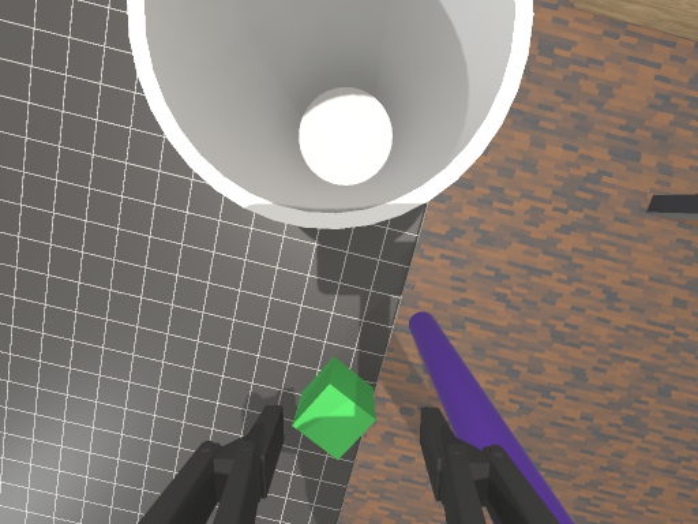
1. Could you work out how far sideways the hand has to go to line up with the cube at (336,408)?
Left: 0.3 inches.
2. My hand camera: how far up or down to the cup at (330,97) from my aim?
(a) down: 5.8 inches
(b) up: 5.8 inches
(b) up: 5.8 inches
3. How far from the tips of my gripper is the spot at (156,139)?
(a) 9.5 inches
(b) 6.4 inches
(b) 6.4 inches
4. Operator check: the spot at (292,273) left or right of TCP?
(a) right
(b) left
(b) left
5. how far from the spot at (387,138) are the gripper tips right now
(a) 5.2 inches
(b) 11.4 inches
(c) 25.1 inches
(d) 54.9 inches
(a) 5.2 inches
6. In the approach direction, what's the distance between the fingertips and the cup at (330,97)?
0.7 inches.
